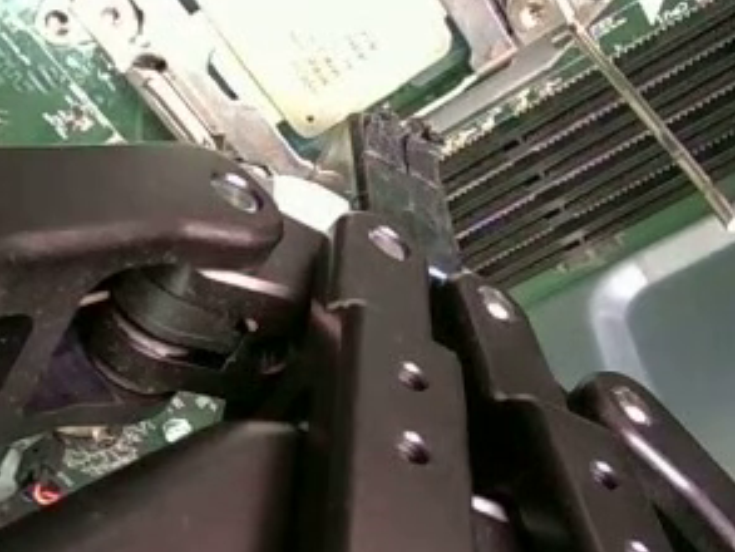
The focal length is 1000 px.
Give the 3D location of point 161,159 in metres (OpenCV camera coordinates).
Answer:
(-0.025, -0.014, 0.121)

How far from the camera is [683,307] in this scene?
229mm

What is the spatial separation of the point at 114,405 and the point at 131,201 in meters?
0.027

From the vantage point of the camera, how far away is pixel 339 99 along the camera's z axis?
0.692ft

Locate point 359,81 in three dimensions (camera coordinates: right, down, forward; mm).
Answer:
(-2, -39, 209)

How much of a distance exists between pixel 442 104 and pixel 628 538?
13.8cm

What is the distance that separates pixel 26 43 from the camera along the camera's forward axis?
0.210m

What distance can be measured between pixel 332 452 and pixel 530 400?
0.102 feet

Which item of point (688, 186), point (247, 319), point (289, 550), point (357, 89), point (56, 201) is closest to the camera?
point (289, 550)

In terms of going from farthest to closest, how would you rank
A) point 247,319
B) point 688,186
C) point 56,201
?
point 688,186, point 247,319, point 56,201

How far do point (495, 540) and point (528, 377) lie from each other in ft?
0.095

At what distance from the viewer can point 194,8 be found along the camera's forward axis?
0.659ft

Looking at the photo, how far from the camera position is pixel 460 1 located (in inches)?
7.95

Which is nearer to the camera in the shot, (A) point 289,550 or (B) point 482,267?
(A) point 289,550

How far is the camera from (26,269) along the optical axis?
0.305 ft

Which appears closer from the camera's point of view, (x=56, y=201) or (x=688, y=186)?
(x=56, y=201)

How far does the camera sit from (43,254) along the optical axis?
0.310 ft

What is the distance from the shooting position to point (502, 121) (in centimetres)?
22.3

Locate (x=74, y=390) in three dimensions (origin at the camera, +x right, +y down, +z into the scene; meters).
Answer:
(-0.035, 0.014, 0.117)

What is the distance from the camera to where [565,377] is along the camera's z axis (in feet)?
0.747

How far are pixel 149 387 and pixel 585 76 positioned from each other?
0.133 meters

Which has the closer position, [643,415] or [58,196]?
[58,196]

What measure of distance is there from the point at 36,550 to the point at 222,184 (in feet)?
0.210
